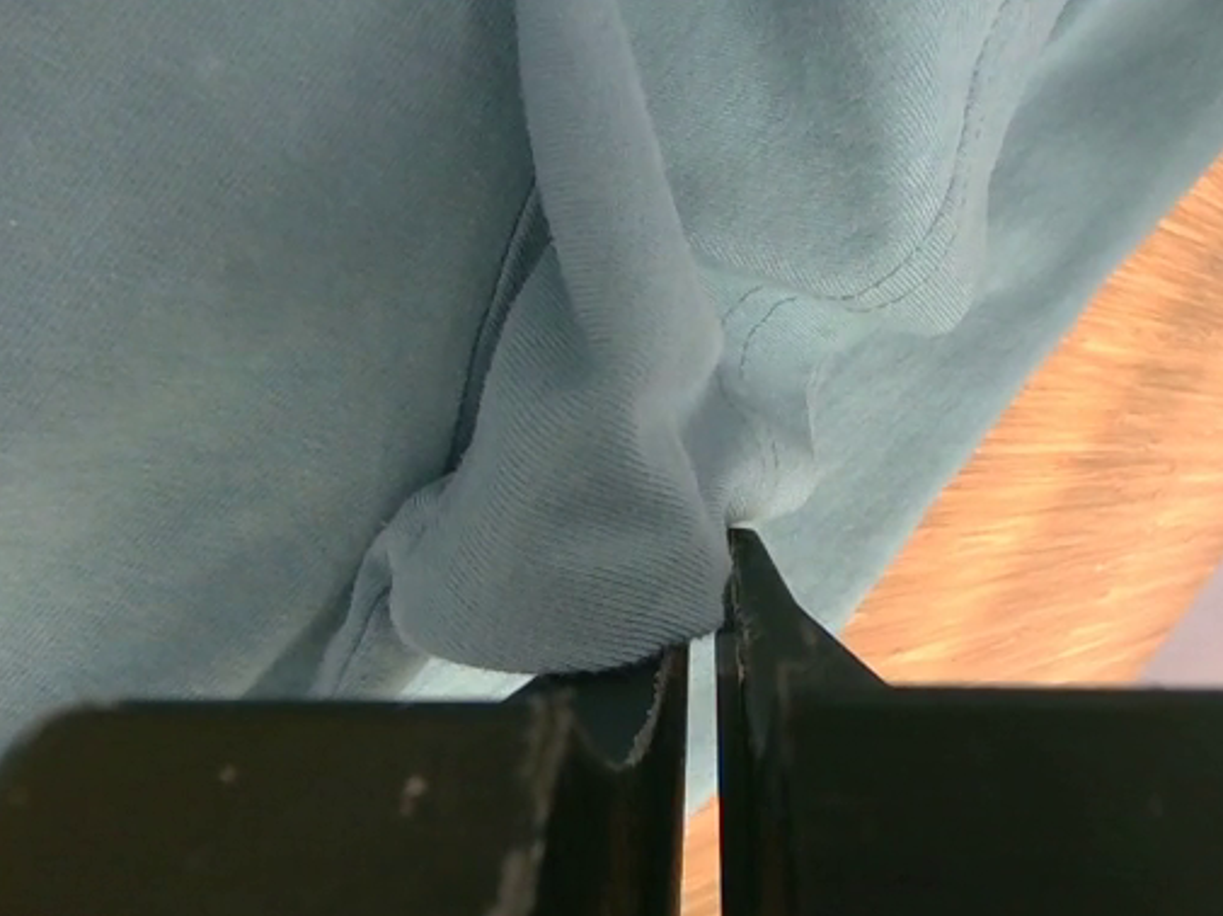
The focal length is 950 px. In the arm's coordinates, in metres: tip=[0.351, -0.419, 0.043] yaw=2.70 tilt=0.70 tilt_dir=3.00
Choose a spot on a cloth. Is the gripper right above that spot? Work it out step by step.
Cloth: at (468, 229)
Going straight down, the gripper lands at: (626, 475)
Offset right in the picture ≈ -0.021 m
Offset up in the picture ≈ 0.054 m
Picture right, in the arm's axes = (cos(yaw), sin(yaw)) = (cos(2.70), sin(2.70)) = (-0.904, 0.427)
Picture up, in the arm's axes = (-sin(yaw), cos(yaw)) = (-0.427, -0.904)
Move = offset right × picture right + offset up × picture up = -0.021 × (-0.904, 0.427) + 0.054 × (-0.427, -0.904) = (-0.004, -0.058) m
Goal = tip + move = (0.351, -0.419) + (-0.004, -0.058) = (0.347, -0.477) m
Length of the move = √((-0.004)² + (-0.058)²) = 0.058 m
Lined up (within 0.02 m)? 0.058 ≥ 0.02, so no
